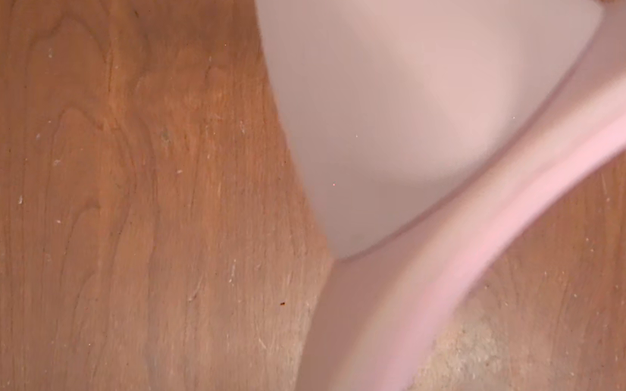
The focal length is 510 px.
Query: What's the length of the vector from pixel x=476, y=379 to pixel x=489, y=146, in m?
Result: about 0.324 m
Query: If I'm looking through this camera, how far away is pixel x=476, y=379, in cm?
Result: about 35.3 cm
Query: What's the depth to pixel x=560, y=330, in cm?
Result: about 35.7 cm
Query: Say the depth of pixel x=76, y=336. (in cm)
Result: about 30.1 cm
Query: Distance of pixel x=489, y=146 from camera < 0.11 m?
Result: yes
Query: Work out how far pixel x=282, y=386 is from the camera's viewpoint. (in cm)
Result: about 32.9 cm
